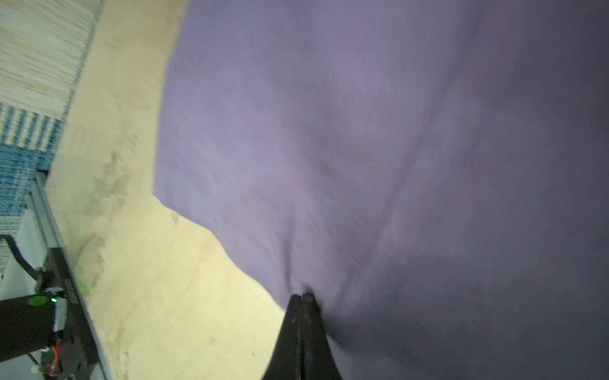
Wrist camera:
Input: In this picture, how far from the camera is the spot at x=153, y=280?
Output: 20.5 centimetres.
Input: how far apart the spot at x=102, y=263 and the spot at x=88, y=178
Output: 12.7 centimetres.
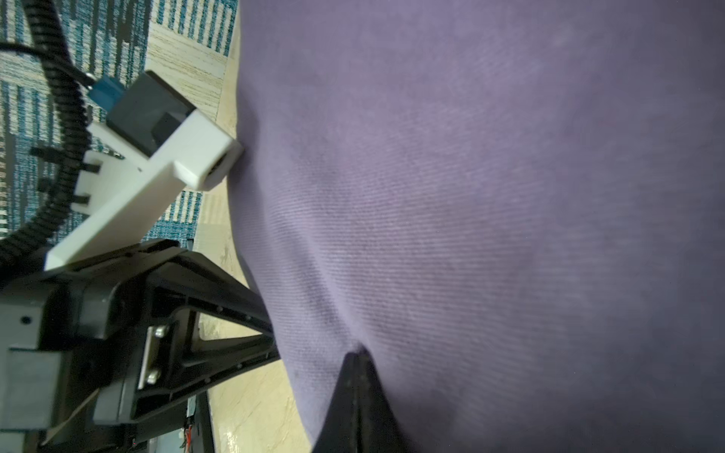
Input: In this picture, how far from the camera is the spot at x=357, y=168?
Output: 8.4 centimetres.
Input: how far apart the spot at x=176, y=280 and the spot at x=384, y=427
Output: 11.7 centimetres.
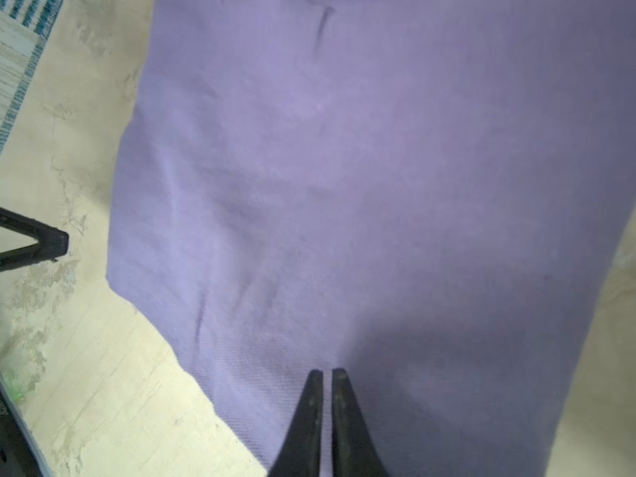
Input: In this picture, how far from the camera is the spot at x=8, y=93?
Output: 44.1 centimetres.
Input: how far apart the spot at x=353, y=399 and the spot at x=282, y=164
Output: 10.8 centimetres.
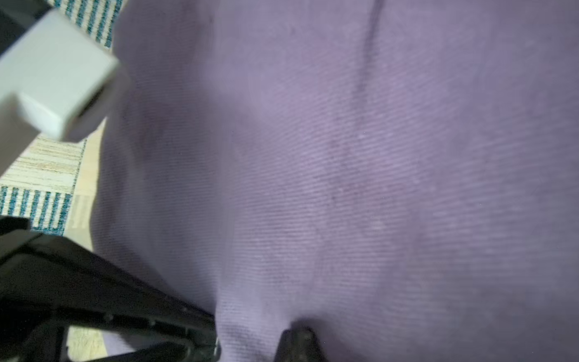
Input: In this picture, how far from the camera is the spot at x=452, y=209?
Output: 6.5 centimetres.
Input: how far apart the spot at x=292, y=142 and the spot at x=357, y=16
Output: 3.6 centimetres.
